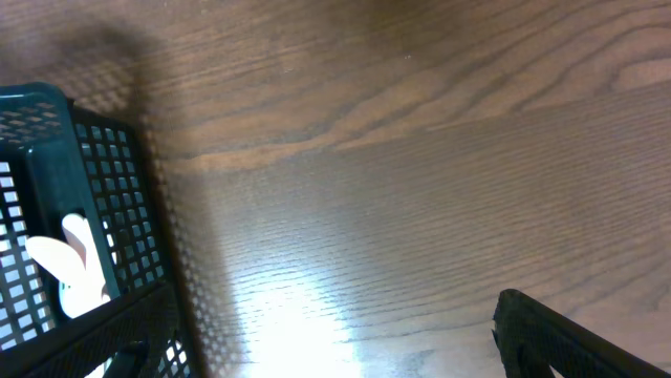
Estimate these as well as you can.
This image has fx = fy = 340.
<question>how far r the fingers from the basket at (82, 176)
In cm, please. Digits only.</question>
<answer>18.9</answer>
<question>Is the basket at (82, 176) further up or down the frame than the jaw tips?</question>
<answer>up</answer>
